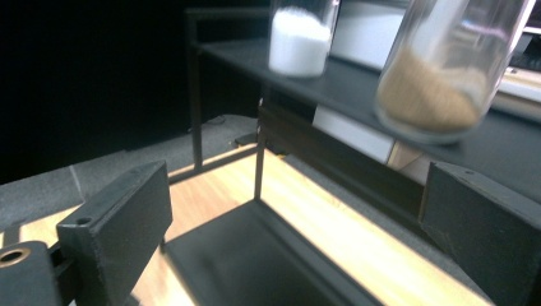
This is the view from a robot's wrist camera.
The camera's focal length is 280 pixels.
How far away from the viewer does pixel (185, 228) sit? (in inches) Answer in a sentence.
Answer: That's 17.3 inches.
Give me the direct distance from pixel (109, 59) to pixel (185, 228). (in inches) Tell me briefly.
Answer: Around 36.5 inches.
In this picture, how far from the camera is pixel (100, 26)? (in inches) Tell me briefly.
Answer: Depth: 38.9 inches.
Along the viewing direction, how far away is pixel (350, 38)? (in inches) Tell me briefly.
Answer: Somewhere near 56.1 inches.
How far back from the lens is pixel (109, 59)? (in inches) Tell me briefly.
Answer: Around 41.8 inches.
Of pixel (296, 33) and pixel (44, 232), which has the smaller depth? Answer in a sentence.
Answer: Pixel (296, 33) is closer to the camera.
